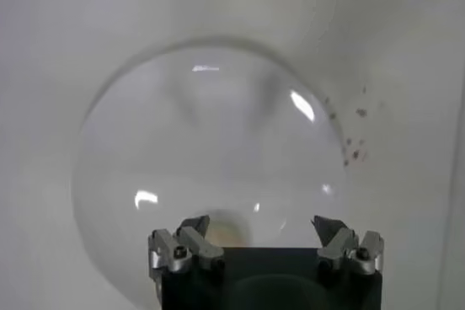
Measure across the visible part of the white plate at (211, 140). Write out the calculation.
Physical span ~ 32.4 cm
Edges: (74, 210), (328, 117)
Span in pixels = sqrt((328 - 74)**2 + (210 - 117)**2) = 270 px
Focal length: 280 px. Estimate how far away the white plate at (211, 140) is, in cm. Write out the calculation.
Depth = focal length * physical span / span in pixels = 280 * 32.4 / 270 = 33.6 cm
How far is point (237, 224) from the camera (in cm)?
35.2
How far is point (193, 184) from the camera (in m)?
0.341
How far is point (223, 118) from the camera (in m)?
0.340
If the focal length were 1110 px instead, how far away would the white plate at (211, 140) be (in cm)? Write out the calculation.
Depth = focal length * physical span / span in pixels = 1110 * 32.4 / 270 = 133.2 cm
